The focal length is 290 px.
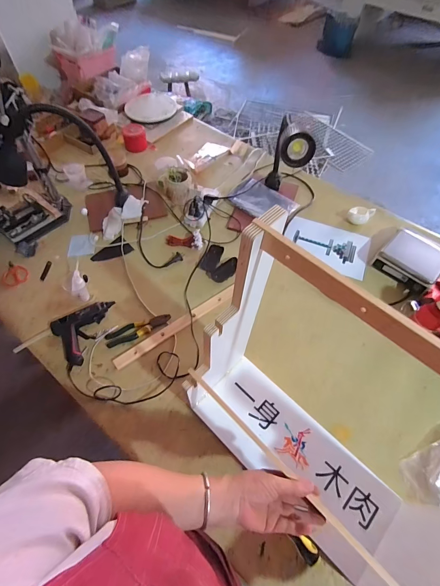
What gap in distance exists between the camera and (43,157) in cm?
97.9

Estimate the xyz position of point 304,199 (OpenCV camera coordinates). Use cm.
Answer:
(33.3, -36.9, 116.4)

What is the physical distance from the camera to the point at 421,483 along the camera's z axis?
0.643 metres

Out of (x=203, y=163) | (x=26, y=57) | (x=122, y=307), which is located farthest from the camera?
(x=26, y=57)

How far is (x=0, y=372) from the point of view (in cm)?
140.2

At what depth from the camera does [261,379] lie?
0.745 m

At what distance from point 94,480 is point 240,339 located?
49.5 cm

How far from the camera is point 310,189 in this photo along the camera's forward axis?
1204 mm

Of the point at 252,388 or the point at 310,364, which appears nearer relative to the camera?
the point at 252,388

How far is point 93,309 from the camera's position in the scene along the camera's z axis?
0.811 metres

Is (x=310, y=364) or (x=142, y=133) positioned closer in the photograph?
(x=310, y=364)

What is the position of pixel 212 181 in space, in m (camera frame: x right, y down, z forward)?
(-0.030, -0.457, 1.198)

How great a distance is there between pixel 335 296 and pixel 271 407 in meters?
0.493

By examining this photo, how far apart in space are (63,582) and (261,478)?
1.027ft

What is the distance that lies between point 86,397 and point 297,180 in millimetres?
1114

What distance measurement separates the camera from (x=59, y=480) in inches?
11.23

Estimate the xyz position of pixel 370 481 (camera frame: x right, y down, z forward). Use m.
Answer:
(0.336, 0.421, 0.629)

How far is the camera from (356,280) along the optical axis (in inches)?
37.81

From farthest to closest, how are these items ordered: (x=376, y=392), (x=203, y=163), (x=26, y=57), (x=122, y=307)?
(x=26, y=57) > (x=203, y=163) > (x=122, y=307) > (x=376, y=392)

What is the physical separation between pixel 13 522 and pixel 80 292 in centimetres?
70.9

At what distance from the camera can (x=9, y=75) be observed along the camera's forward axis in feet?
4.395

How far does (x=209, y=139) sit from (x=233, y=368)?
42.18 inches
